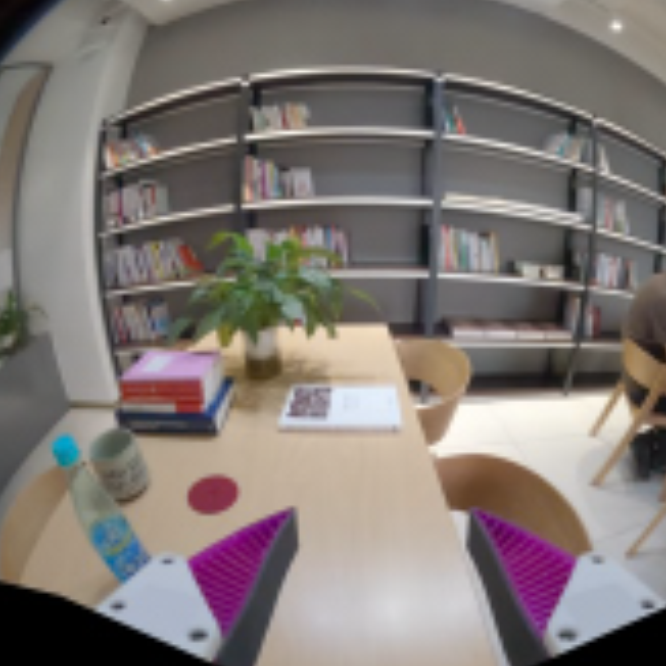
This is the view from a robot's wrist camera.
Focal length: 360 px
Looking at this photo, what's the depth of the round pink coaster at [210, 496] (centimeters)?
50.2 centimeters
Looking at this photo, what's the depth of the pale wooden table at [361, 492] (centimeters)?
51.1 centimeters
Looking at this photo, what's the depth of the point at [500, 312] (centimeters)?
232.9 centimeters
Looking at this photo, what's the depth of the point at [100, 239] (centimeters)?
197.1 centimeters
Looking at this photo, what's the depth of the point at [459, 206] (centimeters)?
186.5 centimeters
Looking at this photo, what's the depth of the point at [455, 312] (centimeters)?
235.1 centimeters
